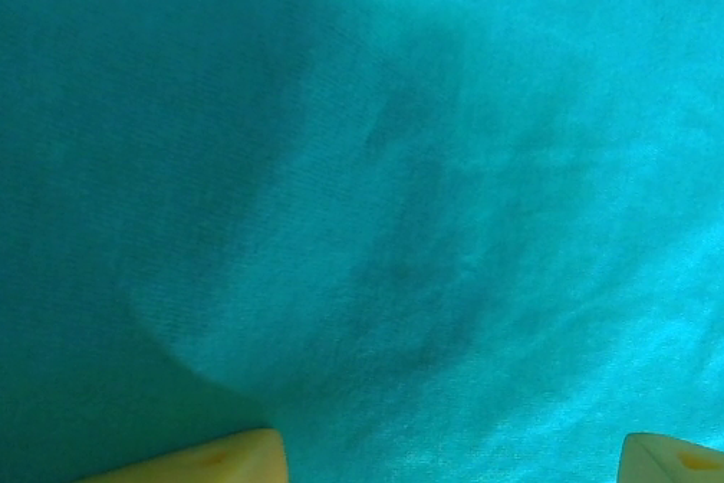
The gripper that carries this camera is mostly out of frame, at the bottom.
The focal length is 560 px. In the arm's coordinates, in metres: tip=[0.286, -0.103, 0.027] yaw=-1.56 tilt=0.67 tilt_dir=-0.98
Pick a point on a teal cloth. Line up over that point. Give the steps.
Teal cloth: pixel (461, 199)
Spot straight below the gripper: (413, 432)
Error right in the image ≈ 0.009 m
Error up in the image ≈ 0.043 m
Image right, in the arm's axes = (cos(yaw), sin(yaw)) = (cos(-1.56), sin(-1.56)) = (0.011, -1.000)
Image up, in the arm's axes = (-sin(yaw), cos(yaw)) = (1.000, 0.011)
Move = error right × image right + error up × image up = 0.009 × (0.011, -1.000) + 0.043 × (1.000, 0.011) = (0.043, -0.009) m
Goal = tip + move = (0.286, -0.103) + (0.043, -0.009) = (0.329, -0.112) m
Distance to move = √(0.043² + (-0.009)²) = 0.044 m
Lined up before moving (within 0.02 m)? 0.044 ≥ 0.02, so no
